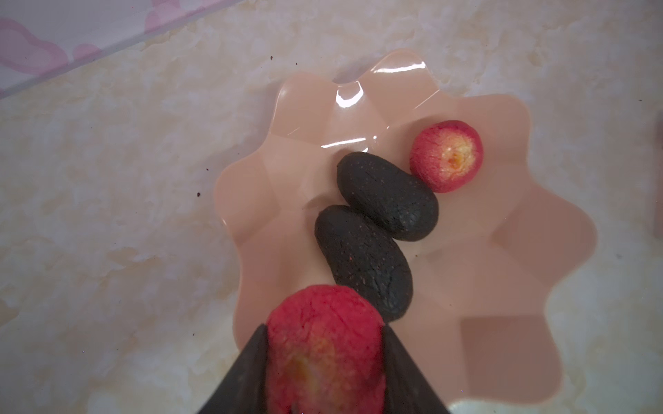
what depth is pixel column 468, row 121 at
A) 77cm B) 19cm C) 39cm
B) 19cm
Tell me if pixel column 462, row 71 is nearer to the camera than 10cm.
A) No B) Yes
A) No
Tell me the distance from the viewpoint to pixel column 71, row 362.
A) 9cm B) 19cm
B) 19cm
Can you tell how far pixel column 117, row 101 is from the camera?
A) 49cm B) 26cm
B) 26cm
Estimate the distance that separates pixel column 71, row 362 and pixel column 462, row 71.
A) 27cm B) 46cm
B) 46cm
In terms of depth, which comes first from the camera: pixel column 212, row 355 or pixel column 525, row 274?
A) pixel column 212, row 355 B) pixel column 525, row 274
B) pixel column 525, row 274
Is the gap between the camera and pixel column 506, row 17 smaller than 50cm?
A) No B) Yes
B) Yes
